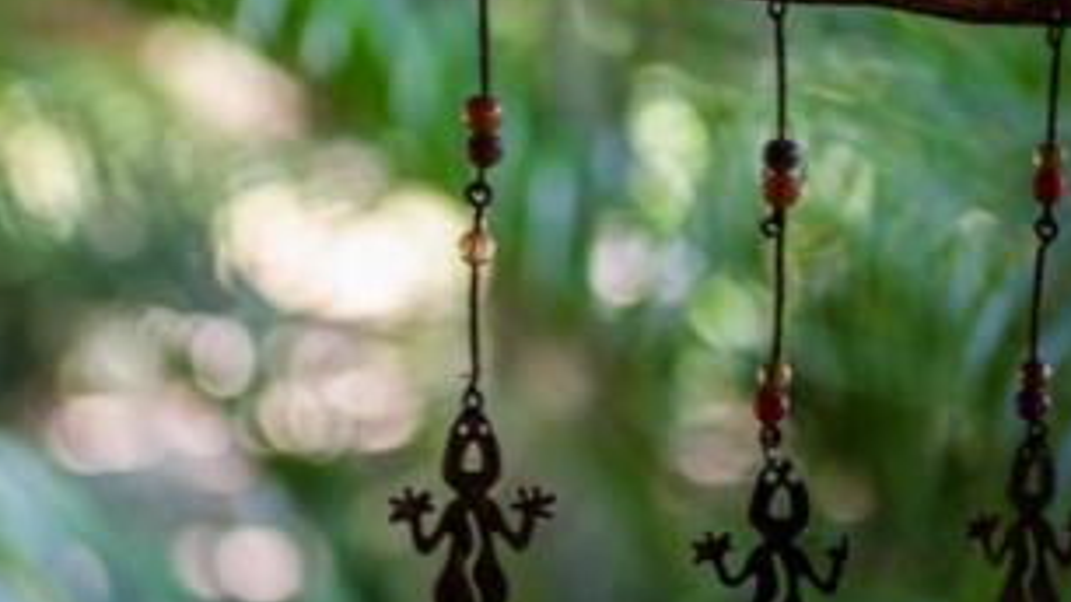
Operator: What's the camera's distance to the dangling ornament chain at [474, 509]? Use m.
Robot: 1.020 m
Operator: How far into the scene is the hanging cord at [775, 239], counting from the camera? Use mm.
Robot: 1093 mm
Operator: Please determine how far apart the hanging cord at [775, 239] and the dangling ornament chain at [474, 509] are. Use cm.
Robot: 15.1 cm
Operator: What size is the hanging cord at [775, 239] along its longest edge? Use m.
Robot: 0.143 m
